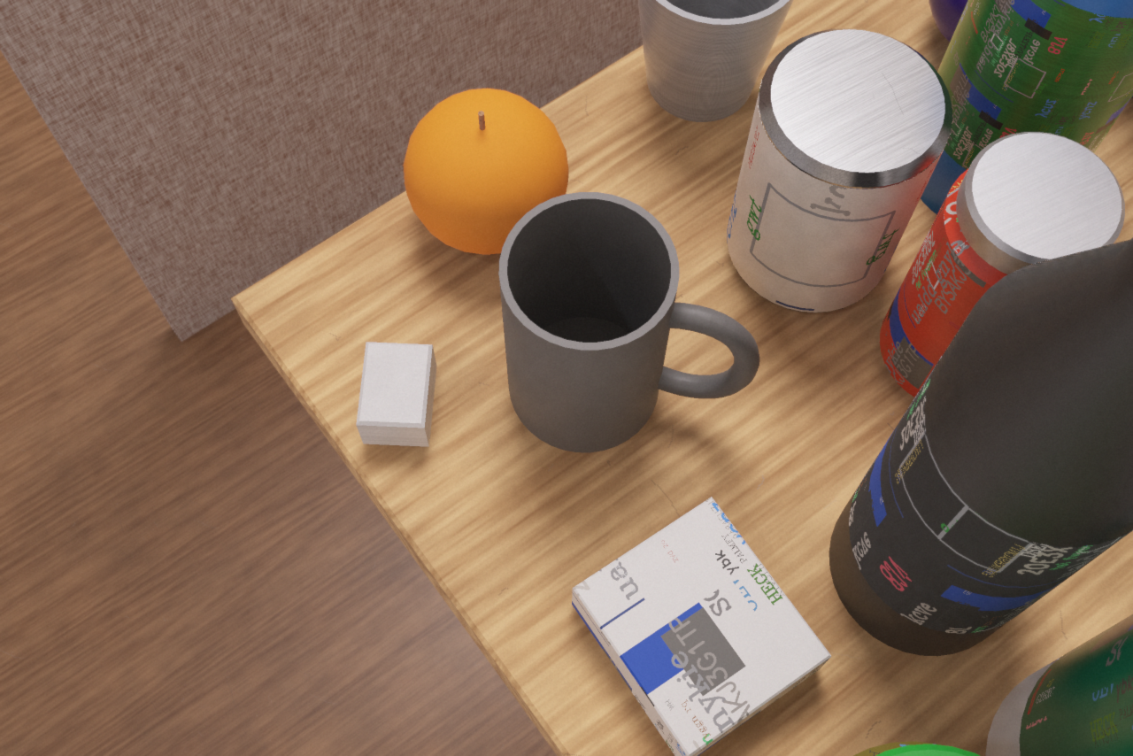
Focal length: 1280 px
The range from the camera to the block at (396, 394) is 52.9 cm.
The range from the camera to the box at (698, 629) is 48.7 cm.
The range from the camera to the mug at (597, 297) is 54.8 cm.
The range from the camera to the jar at (996, 237) is 44.2 cm.
The range from the camera to point (1028, 554) is 38.4 cm.
The range from the camera to point (1075, 380) is 32.1 cm.
